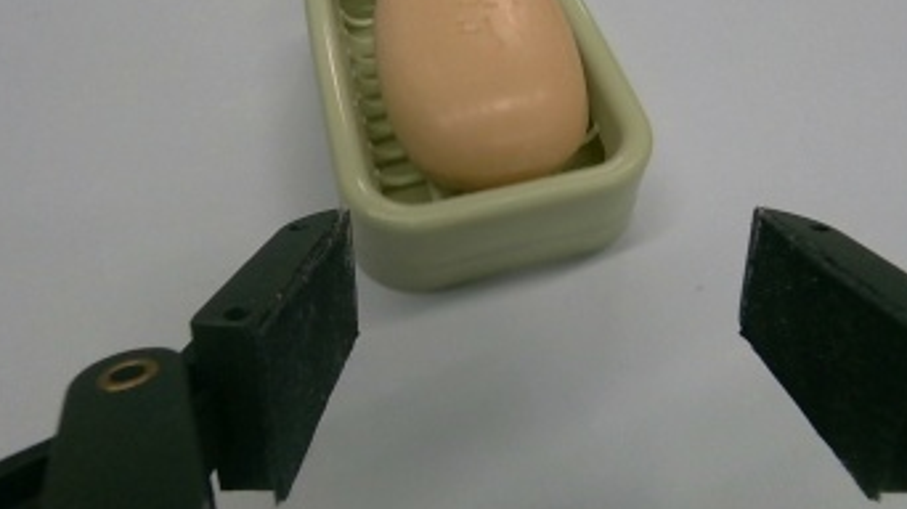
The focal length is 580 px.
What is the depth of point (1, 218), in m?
0.17
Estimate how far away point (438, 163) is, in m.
0.15
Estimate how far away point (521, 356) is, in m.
0.15
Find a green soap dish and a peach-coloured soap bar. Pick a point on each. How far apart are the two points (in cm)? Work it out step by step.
Green soap dish: at (438, 237), depth ≈ 14.3 cm
Peach-coloured soap bar: at (481, 78), depth ≈ 14.9 cm
Difference in the image plane ≈ 4.2 cm
Depth difference = 14.9 − 14.3 = 0.6 cm
Total distance = √(difference in the image plane² + depth difference²) = √(4.2² + 0.6²) = 4.2 cm
